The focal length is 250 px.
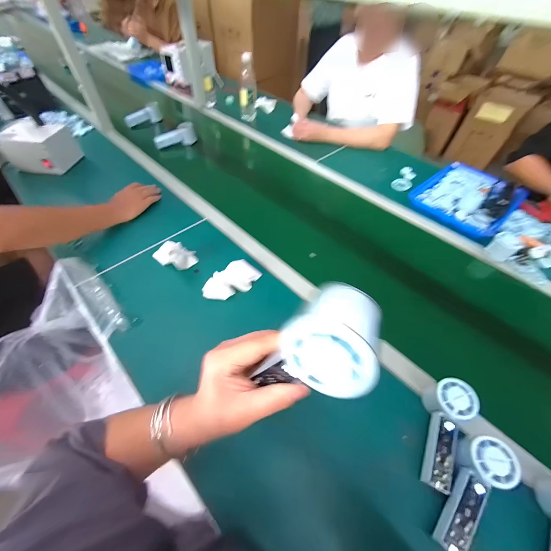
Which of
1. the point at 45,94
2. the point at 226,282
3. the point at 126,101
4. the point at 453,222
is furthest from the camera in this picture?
the point at 126,101

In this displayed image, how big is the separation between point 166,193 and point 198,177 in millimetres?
386

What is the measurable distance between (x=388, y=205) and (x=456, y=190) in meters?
0.27

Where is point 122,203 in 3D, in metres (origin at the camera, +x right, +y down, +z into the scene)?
(-0.411, -0.192, 0.668)

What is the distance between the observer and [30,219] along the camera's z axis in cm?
52.0

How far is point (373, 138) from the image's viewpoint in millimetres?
986

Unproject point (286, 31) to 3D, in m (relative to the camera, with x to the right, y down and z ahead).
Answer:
(0.089, -1.950, 1.984)

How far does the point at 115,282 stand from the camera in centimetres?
55.1

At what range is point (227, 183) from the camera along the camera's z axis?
1139mm

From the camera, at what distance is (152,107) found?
1.07 m

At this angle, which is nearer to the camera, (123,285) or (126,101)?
(123,285)

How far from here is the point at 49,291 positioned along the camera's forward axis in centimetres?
58.4

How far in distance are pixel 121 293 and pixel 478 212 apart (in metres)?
0.99

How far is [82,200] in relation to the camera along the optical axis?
2.293 feet

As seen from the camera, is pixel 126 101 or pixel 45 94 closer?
pixel 45 94

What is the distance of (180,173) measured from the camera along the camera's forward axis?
103.3 cm

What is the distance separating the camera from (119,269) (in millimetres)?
580

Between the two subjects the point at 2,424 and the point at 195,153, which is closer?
the point at 2,424

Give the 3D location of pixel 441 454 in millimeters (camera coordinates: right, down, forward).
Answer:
(239, 257, 358)

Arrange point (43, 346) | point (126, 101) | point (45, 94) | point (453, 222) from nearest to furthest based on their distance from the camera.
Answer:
point (43, 346)
point (453, 222)
point (45, 94)
point (126, 101)

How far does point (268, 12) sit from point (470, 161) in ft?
6.61

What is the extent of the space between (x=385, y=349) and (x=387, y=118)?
37.68 inches

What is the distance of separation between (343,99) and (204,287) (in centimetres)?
108.4
